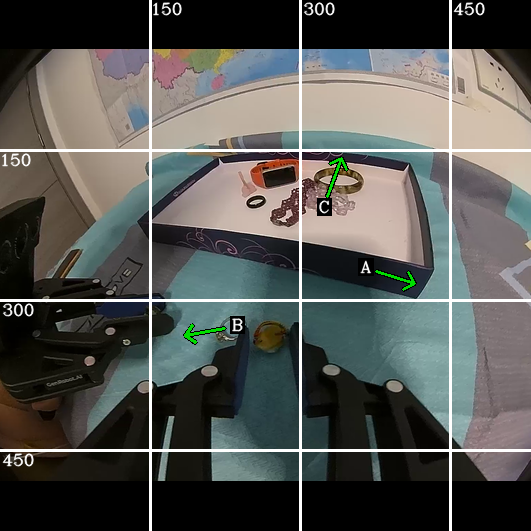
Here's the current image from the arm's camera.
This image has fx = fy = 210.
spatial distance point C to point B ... 10.6 in
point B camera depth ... 5.5 in
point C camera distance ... 9.5 in
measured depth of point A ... 4.3 in
